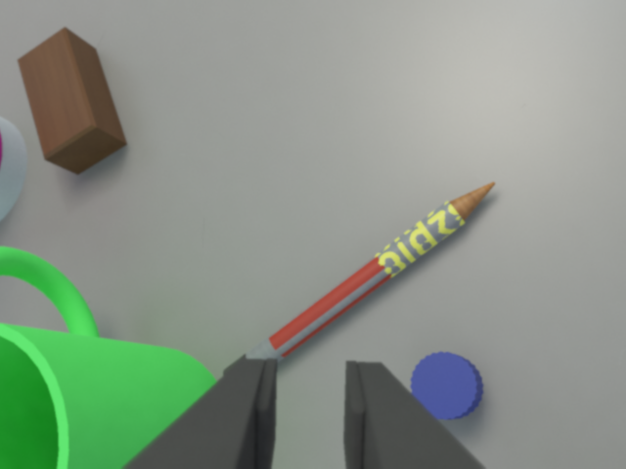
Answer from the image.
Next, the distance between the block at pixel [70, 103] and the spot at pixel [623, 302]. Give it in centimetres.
About 21.9 cm, straight-line.

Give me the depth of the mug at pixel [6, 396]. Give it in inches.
It's 9.5 in away.

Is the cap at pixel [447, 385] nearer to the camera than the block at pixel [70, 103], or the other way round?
Closer: the cap

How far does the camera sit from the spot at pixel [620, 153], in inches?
The depth is 9.0 in.

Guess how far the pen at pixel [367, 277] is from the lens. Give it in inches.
Maybe 9.5 in.

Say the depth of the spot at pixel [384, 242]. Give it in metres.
Around 0.251 m.

